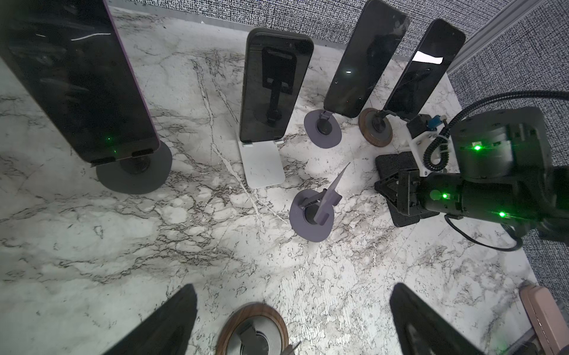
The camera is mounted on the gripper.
For the phone stand at pixel <137, 175> versus the dark phone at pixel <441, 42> in the camera frame, the vertical direction is down.
Horizontally in the image, the phone stand at pixel <137, 175> is, relative to the dark phone, to the left.
In the photo, the white stand at pixel <263, 169> appears, relative to the phone stand at pixel <137, 175>, more to the right.
Vertical direction of the white stand at pixel <263, 169> from the dark phone in the frame: down
